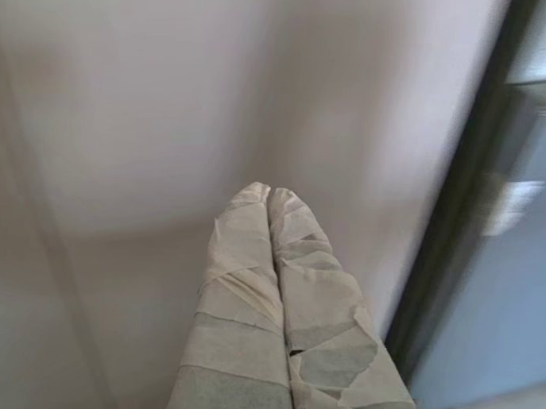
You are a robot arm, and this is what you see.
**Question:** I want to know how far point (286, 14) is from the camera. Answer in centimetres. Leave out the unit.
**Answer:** 51.7

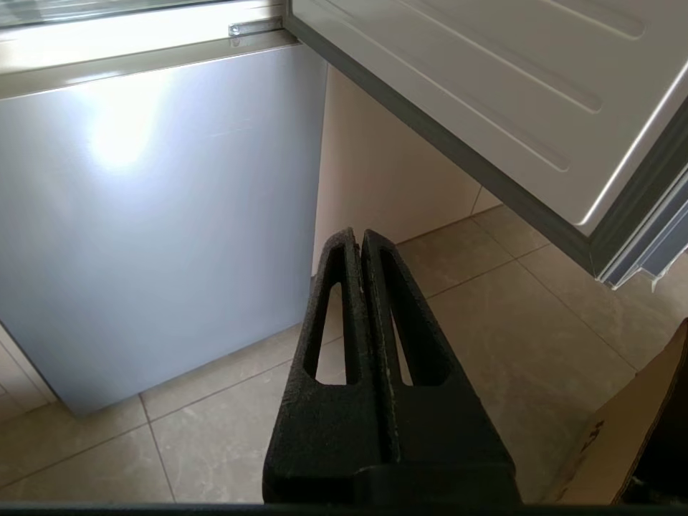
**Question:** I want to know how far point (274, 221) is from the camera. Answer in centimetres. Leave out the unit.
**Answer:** 96.7

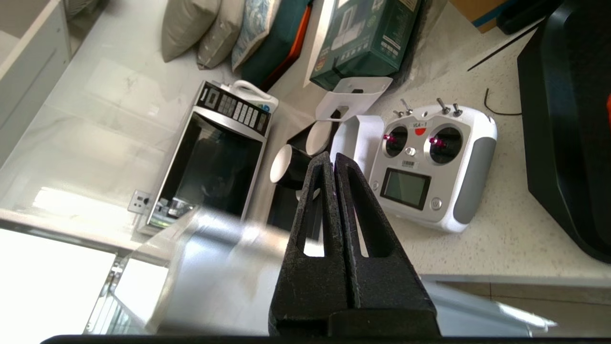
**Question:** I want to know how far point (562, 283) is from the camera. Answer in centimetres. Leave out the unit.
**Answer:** 29.5

